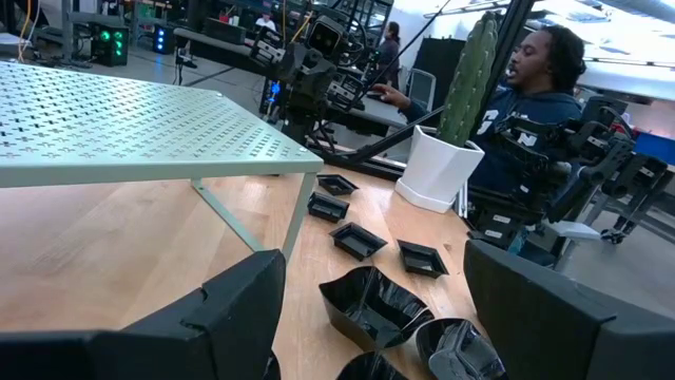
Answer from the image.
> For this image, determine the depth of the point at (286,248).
14.0 inches.
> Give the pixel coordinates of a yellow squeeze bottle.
Not found.
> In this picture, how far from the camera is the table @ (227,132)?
12.5 inches.
